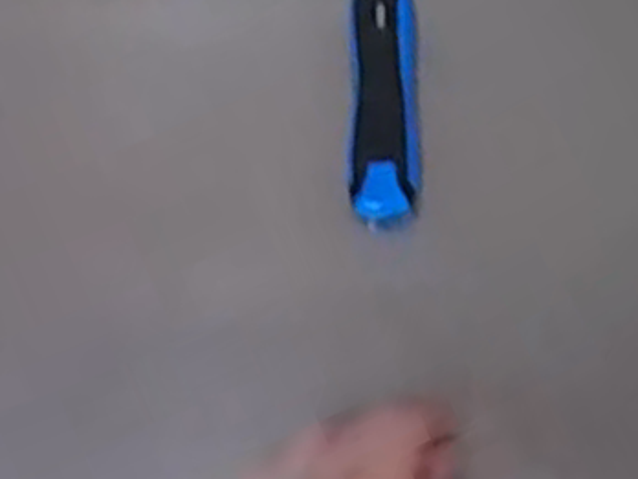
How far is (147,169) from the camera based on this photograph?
666 millimetres

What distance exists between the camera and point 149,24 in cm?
70.6

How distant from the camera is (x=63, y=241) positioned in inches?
25.71

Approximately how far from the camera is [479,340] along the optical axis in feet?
1.855

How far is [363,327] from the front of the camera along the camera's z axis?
590 millimetres

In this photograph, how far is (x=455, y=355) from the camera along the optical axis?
564 mm

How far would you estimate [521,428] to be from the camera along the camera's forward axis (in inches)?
21.21

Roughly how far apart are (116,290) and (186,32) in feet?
0.521

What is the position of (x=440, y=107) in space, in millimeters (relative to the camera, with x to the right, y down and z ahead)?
(65, -69, 645)

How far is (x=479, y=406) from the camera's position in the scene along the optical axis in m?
0.544

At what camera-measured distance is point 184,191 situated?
657 mm

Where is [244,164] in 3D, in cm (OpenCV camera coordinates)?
(-3.9, -4.0, 65.7)

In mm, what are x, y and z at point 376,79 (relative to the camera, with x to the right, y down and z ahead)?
(31, -82, 634)
